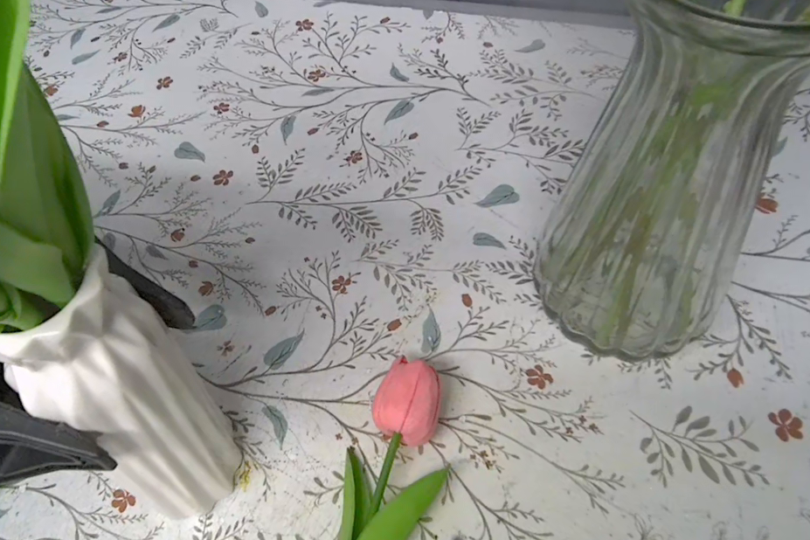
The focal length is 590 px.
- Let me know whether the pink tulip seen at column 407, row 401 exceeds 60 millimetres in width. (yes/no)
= No.
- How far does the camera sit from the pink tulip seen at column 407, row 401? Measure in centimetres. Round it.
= 32
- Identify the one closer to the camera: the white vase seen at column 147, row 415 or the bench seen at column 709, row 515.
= white vase
